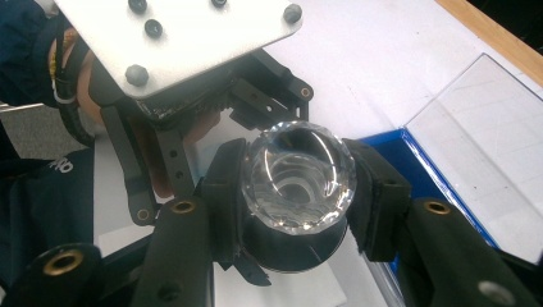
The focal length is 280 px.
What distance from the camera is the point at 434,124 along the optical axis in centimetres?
29.0

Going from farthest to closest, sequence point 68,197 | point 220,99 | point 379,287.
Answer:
1. point 68,197
2. point 379,287
3. point 220,99

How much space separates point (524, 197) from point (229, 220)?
0.30 m

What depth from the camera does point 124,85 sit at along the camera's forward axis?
90 mm

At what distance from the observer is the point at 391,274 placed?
0.19 metres

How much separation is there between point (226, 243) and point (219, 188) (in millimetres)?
14

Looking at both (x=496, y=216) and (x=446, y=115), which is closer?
(x=496, y=216)

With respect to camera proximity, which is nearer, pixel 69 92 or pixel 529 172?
pixel 69 92

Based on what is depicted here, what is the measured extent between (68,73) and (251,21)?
128mm

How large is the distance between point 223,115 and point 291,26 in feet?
0.61

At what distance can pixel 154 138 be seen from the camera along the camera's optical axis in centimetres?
14.0

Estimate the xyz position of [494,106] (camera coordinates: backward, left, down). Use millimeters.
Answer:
(-265, -215, -45)

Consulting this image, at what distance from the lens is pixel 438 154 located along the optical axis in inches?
10.60

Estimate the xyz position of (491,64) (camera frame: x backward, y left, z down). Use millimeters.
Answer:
(-205, -163, -66)

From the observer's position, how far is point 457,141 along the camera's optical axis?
280mm

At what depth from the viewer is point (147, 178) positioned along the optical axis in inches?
5.30

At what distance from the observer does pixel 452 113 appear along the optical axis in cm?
30.1
